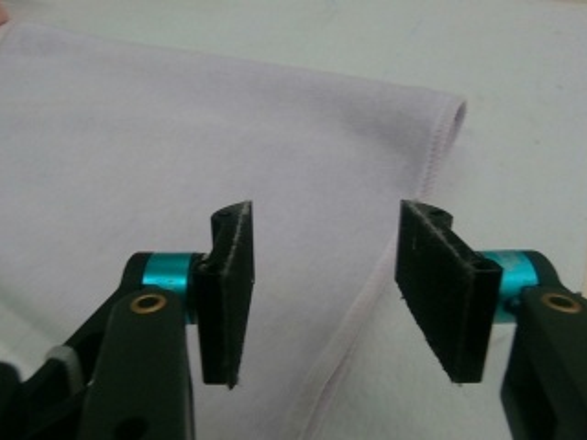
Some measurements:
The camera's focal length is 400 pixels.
Input: Find which of the point at (138, 292) and the point at (140, 193) lies farther from the camera. Reply in plain English.
Output: Between the point at (140, 193) and the point at (138, 292), the one that lies farther from the camera is the point at (140, 193).
Input: Find which of the point at (305, 380) and the point at (107, 283) lies farther from the camera. Reply in plain English.
Output: Between the point at (107, 283) and the point at (305, 380), the one that lies farther from the camera is the point at (107, 283).
Input: Find which of the point at (428, 385) and the point at (296, 167) lies farther from the camera. Reply in plain English.
Output: Between the point at (296, 167) and the point at (428, 385), the one that lies farther from the camera is the point at (296, 167).
Input: What's the camera's distance to the point at (307, 90)? Reply in plain English.
Output: In camera coordinates, the point at (307, 90) has a depth of 9.7 inches.
Input: What's the length of the vector from the point at (296, 167) to the point at (138, 292)? Reply in plain English.
Output: A string stretched from the point at (296, 167) to the point at (138, 292) would measure 6.1 inches.
Input: Let me check the distance from the point at (428, 385) to the point at (305, 380). Reply in plain English.
Output: The real-world distance between the point at (428, 385) and the point at (305, 380) is approximately 1.7 inches.
